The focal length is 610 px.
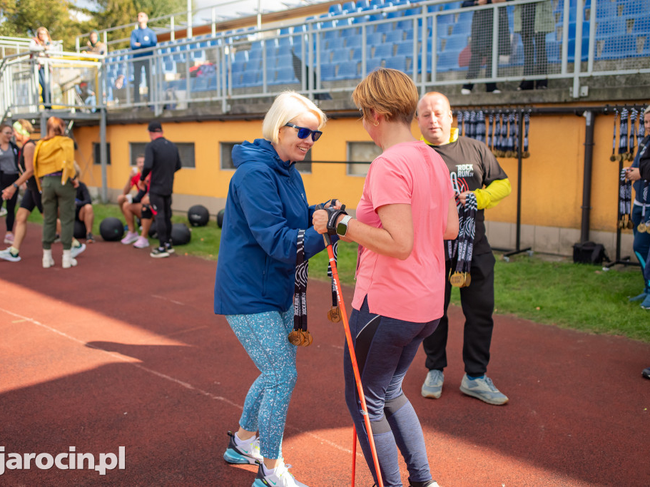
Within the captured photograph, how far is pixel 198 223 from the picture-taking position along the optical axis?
13105 mm

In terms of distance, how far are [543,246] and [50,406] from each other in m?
7.30

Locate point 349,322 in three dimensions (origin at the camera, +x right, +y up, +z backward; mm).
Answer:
(112, -355, -2746)

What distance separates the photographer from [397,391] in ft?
9.27

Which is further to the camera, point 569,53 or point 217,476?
point 569,53

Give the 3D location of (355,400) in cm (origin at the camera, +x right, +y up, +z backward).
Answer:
(14, -71, -275)

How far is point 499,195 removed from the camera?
4.40m

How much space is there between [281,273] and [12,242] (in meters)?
9.73

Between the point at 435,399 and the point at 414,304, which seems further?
the point at 435,399

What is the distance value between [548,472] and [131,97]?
15.3m

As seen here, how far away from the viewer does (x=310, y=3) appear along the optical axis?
21.2 metres

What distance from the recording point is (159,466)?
138 inches

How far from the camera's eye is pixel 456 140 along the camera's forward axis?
4.39 meters

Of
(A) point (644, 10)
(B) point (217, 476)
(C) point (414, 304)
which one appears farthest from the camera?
(A) point (644, 10)

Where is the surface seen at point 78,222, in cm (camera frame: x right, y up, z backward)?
(-453, 38, -1128)

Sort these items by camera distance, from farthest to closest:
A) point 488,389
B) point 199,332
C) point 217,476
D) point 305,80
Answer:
point 305,80 > point 199,332 > point 488,389 > point 217,476

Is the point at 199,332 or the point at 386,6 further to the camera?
the point at 386,6

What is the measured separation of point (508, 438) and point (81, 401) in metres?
2.96

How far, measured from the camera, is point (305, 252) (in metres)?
2.83

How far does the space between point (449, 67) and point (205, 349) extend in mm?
6663

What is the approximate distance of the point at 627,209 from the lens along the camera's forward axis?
25.8ft

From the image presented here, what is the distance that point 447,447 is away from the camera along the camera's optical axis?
3.74 m

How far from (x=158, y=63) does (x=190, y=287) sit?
9101mm
